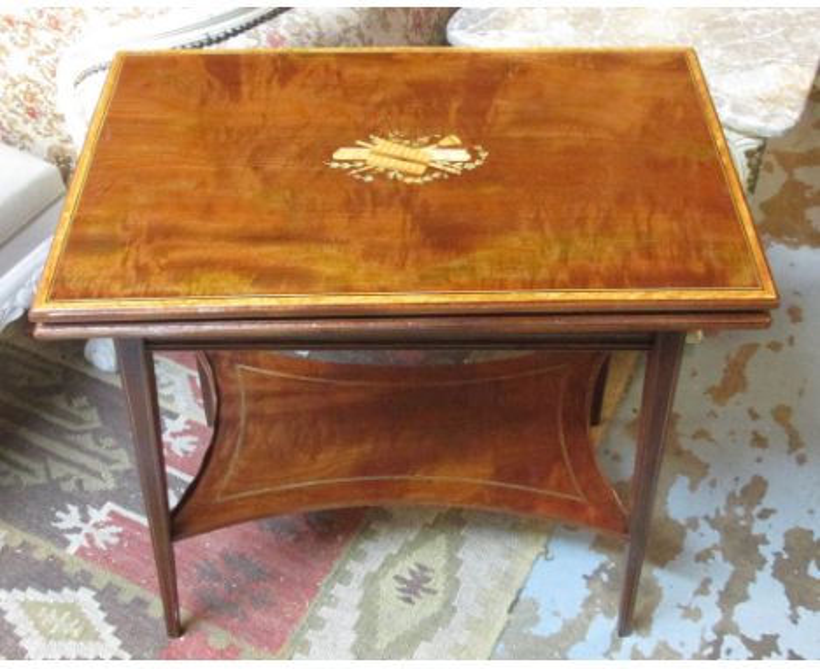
**Question:** How big is the mahogany card table seen at column 405, row 265 along its longest side?
**Answer:** About 0.74 meters.

**Question:** The mahogany card table seen at column 405, row 265 is how far from the lower shelf seen at column 400, row 438?
**Answer:** About 0.43 meters apart.

